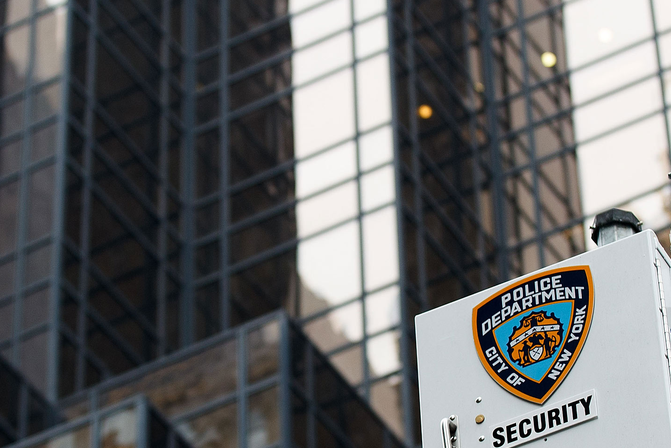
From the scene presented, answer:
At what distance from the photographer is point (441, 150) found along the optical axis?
46.1 m

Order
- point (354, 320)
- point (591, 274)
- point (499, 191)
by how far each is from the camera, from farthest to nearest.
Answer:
1. point (499, 191)
2. point (354, 320)
3. point (591, 274)

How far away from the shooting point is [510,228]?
1876 inches

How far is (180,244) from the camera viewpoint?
4408 cm

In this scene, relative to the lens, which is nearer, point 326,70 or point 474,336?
point 474,336

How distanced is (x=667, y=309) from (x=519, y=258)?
40.8m

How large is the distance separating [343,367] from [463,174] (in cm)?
885

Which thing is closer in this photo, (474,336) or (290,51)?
(474,336)

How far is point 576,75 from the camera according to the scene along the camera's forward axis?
49.6 meters

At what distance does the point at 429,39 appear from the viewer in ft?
157

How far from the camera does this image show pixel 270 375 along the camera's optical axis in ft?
114

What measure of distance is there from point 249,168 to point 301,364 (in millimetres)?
10582

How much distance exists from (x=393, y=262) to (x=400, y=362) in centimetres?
230

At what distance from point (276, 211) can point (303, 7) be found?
19.7 feet

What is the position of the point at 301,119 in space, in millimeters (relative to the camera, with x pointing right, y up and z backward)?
(-789, 2417, -44565)

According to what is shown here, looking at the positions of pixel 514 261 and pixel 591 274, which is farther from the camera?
pixel 514 261

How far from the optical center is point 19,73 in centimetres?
4288

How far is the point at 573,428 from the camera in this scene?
6300 mm

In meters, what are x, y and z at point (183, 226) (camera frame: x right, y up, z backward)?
(-3.52, -0.06, -44.40)

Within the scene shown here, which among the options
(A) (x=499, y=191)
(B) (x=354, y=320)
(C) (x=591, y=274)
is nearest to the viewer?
(C) (x=591, y=274)

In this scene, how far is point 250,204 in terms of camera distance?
1732 inches

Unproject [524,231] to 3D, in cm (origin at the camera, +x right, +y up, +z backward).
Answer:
(469, -18, -4768)

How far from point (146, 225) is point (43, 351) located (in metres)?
5.98
